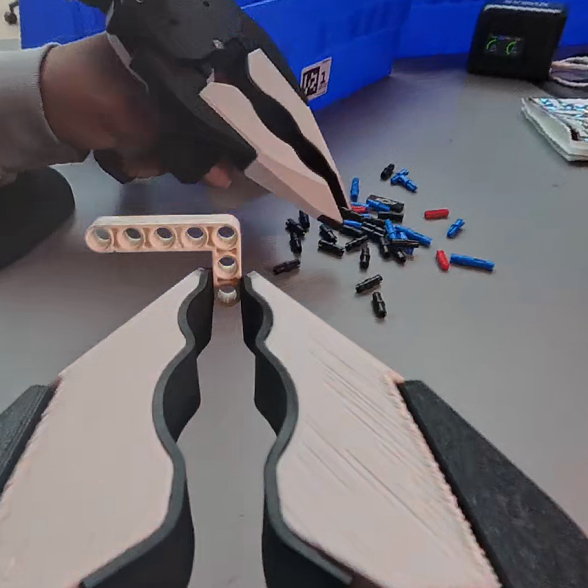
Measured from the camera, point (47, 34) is 47.2 centimetres away.
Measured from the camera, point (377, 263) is 33.4 centimetres away.
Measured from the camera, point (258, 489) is 21.2 centimetres away.
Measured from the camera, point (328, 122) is 49.1 centimetres away.
